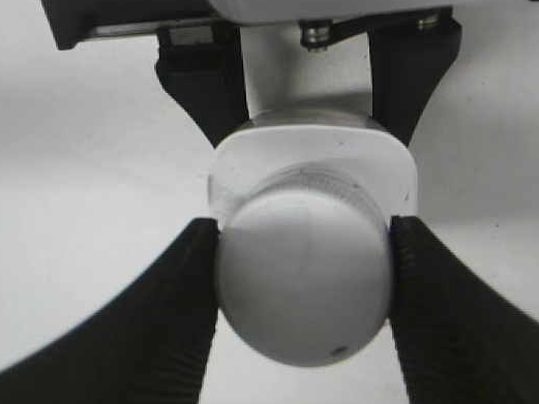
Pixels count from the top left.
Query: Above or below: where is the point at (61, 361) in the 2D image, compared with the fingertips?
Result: In the 2D image, the point at (61, 361) is below the fingertips.
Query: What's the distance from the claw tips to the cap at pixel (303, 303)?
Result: The gap is 1.0 in.
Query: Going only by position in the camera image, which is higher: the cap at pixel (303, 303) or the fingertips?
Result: The fingertips are higher in the camera image.
